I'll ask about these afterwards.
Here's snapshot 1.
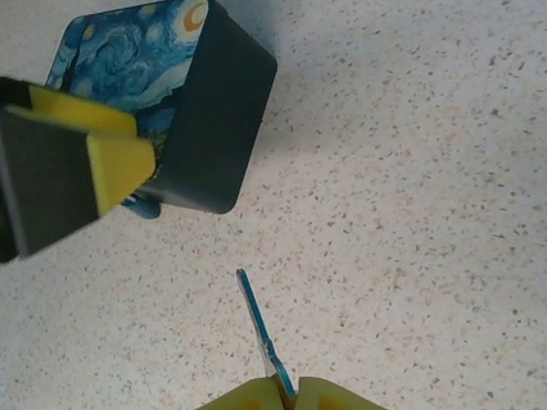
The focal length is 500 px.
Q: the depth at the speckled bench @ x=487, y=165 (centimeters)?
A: 26
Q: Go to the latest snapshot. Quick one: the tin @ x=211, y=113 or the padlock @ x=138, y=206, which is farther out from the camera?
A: padlock
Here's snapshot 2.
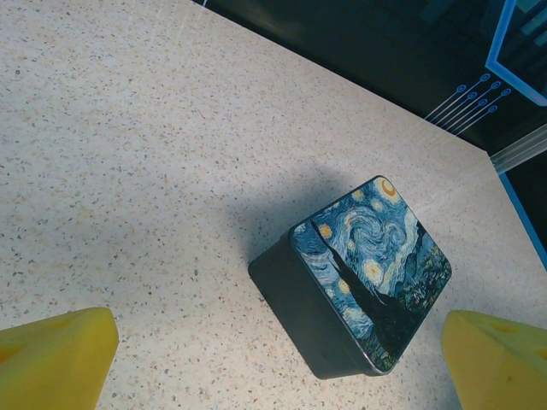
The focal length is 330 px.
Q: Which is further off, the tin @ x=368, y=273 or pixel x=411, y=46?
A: pixel x=411, y=46
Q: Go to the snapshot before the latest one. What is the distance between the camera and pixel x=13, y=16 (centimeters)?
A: 69
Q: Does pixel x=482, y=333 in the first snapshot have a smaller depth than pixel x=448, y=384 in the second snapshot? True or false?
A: True.
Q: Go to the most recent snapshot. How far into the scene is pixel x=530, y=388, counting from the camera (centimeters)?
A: 6
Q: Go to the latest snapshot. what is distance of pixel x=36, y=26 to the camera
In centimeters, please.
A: 32
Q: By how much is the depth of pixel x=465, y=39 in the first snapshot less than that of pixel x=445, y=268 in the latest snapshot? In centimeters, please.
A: 5
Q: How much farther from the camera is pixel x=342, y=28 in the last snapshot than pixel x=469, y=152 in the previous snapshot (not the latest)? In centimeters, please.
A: 28
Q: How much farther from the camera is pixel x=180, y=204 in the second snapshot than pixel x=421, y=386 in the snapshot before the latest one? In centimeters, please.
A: 6
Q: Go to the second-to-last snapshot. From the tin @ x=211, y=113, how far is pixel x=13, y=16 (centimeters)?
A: 53
